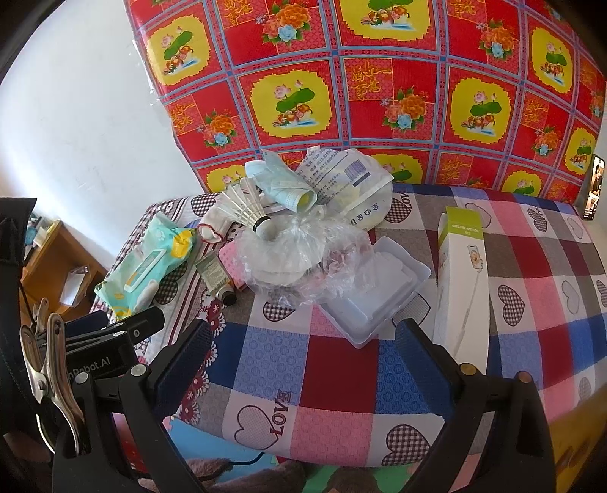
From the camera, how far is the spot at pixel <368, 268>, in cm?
22.6 cm.
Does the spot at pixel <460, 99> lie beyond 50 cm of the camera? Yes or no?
No.
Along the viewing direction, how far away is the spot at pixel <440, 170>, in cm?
33.2 cm.
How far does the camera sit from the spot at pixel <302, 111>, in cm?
29.7 cm.
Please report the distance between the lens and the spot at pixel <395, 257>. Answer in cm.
25.1 cm.
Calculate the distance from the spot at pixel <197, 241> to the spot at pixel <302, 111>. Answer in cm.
26.8 cm.
